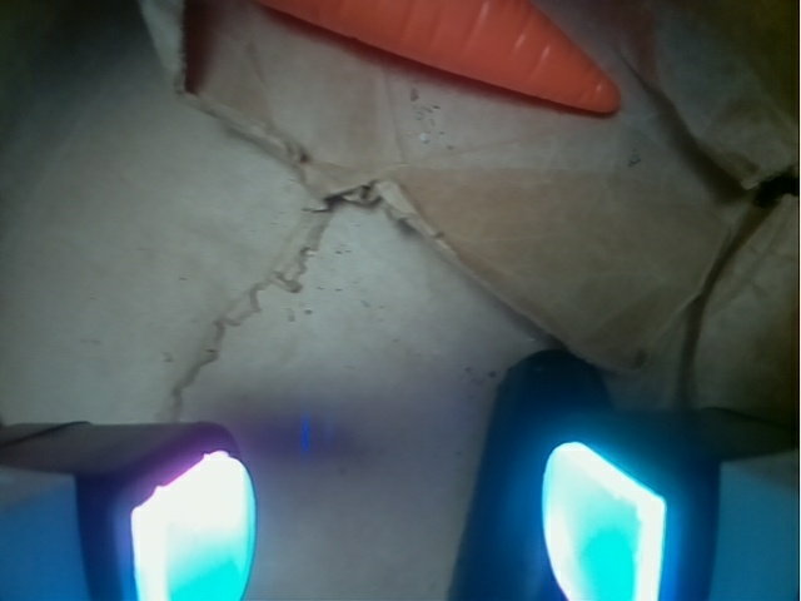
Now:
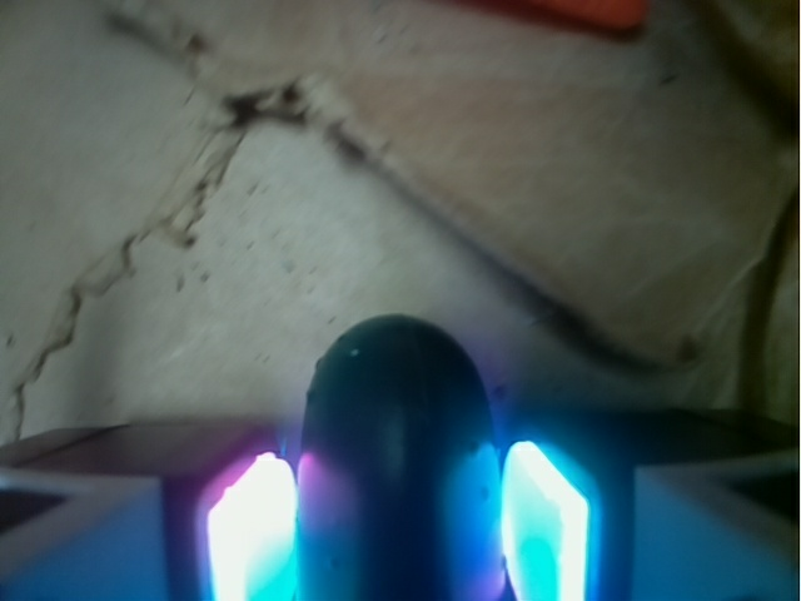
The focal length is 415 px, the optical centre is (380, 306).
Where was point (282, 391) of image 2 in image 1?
[364, 389]
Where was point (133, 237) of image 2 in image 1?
[258, 285]
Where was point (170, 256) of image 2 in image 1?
[285, 298]
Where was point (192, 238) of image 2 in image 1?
[299, 285]
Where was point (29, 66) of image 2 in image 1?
[164, 156]
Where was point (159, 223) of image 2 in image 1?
[276, 276]
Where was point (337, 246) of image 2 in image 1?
[398, 290]
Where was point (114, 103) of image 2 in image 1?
[236, 189]
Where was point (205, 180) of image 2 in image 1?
[307, 246]
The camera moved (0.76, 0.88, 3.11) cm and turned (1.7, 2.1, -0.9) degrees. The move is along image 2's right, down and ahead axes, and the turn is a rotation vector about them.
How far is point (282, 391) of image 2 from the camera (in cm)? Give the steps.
Match in image 1: (364, 389)
Lens distortion: small
Without the rotation = (364, 389) rotated by (-1.7, -2.1, 0.9) degrees = (347, 402)
Shift in x = 347 − 282 = 65 px
Pixels from centre = 347 − 380 = -33 px
Depth = (focal length × move right − pixels from centre × move ahead) / shift = (415 × 0.76 − (-33) × 3.11) / 65 = (315.4 − (-102.63)) / 65 = 418.03 / 65 = 6.4 cm
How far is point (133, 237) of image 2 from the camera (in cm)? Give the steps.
Match in image 1: (258, 285)
Lens distortion: small
Without the rotation = (258, 285) rotated by (-1.7, -2.1, 0.9) degrees = (242, 295)
Shift in x = 242 − 133 = 109 px
Pixels from centre = 242 − 380 = -138 px
Depth = (focal length × move right − pixels from centre × move ahead) / shift = (415 × 0.76 − (-138) × 3.11) / 109 = (315.4 − (-429.18)) / 109 = 744.58 / 109 = 6.8 cm
